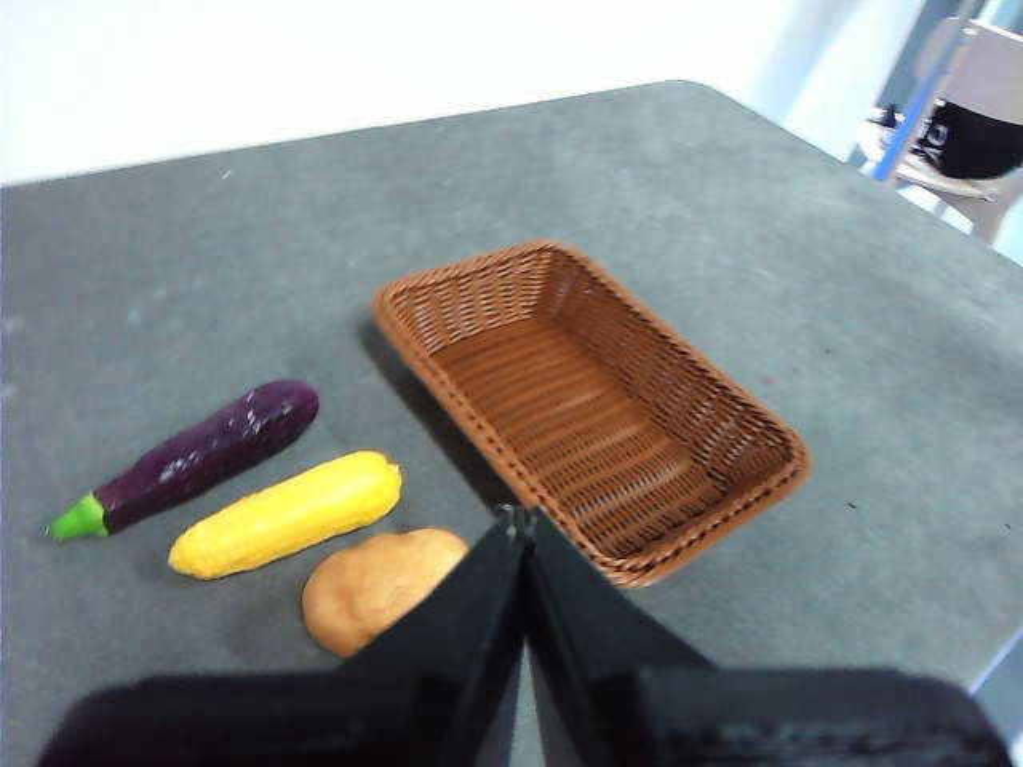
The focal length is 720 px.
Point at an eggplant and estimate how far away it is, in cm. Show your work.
Pixel: (199, 456)
Edge pixels: (168, 438), (200, 495)
Size in the image = √((200 − 168)² + (495 − 438)²) = 65 px
True size ≈ 4.0 cm
Depth = focal length × true size ÷ size in the image = 720 × 4.0 ÷ 65 = 44.3 cm
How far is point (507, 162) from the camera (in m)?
0.838
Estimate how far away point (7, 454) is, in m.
0.458
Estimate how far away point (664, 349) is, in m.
0.552
